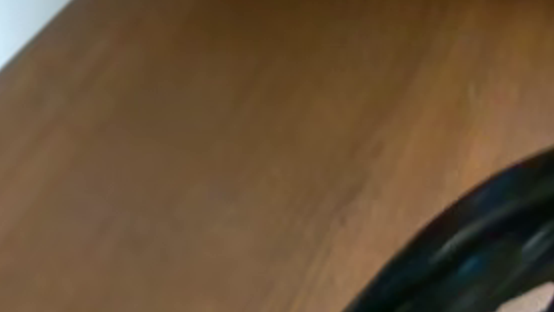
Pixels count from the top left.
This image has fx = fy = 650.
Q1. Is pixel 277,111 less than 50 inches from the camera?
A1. Yes

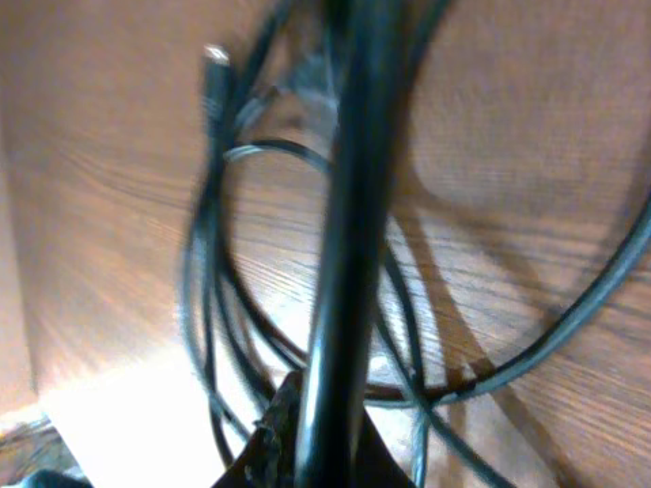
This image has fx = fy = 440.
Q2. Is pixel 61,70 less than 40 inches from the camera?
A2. Yes

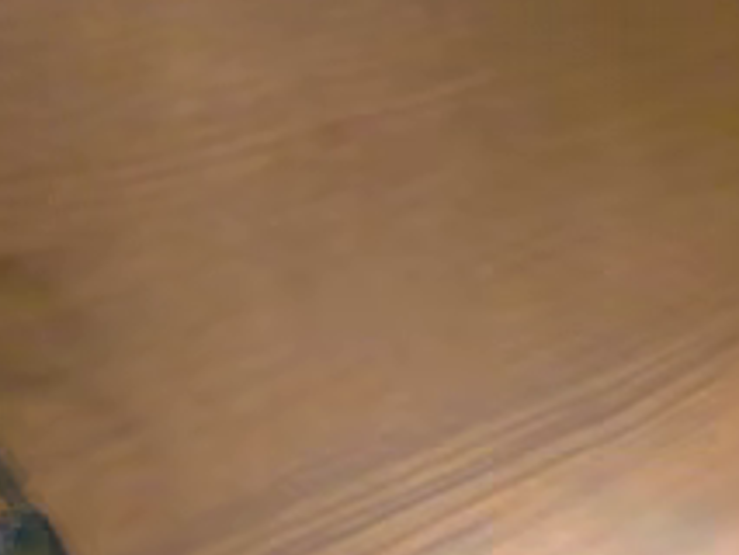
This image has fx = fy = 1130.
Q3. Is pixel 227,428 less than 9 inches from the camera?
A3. No

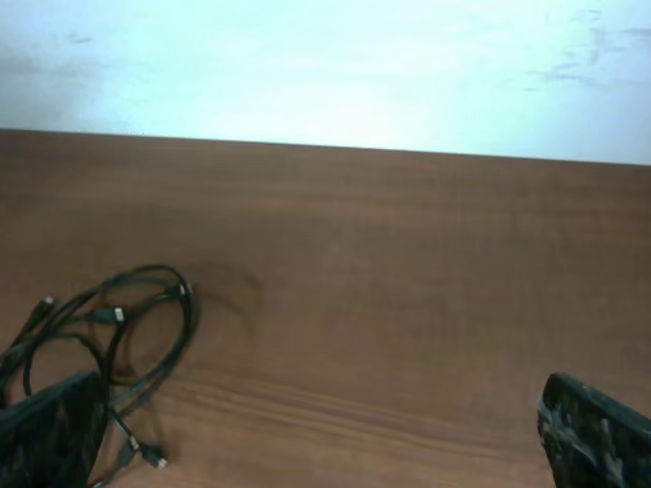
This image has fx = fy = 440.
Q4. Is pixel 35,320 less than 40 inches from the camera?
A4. Yes

